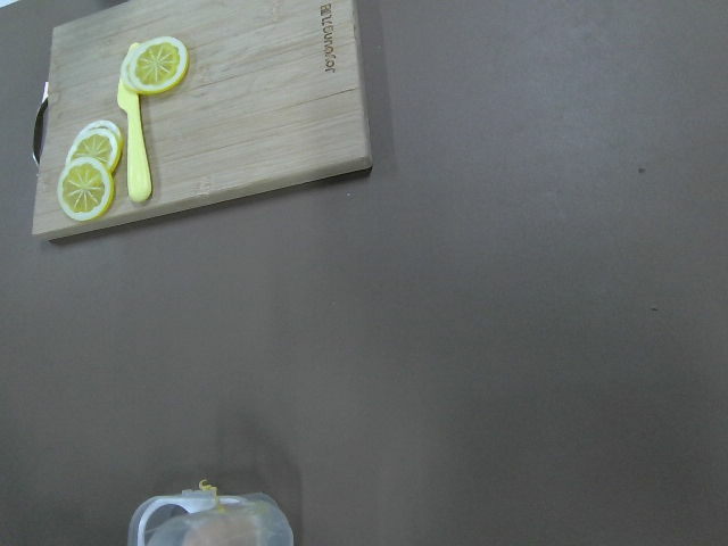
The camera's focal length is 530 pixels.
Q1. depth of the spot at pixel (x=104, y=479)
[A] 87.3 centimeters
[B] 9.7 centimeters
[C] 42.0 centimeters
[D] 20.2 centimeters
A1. C

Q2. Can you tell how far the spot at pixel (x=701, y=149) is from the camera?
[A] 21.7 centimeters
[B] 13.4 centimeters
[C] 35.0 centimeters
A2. C

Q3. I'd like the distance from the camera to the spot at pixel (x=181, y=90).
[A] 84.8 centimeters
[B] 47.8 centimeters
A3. B

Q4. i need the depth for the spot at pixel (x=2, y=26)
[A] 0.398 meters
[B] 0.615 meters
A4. B

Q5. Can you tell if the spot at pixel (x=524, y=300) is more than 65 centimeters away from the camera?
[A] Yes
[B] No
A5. B

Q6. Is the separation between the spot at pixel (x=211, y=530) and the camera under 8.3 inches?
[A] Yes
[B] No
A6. B

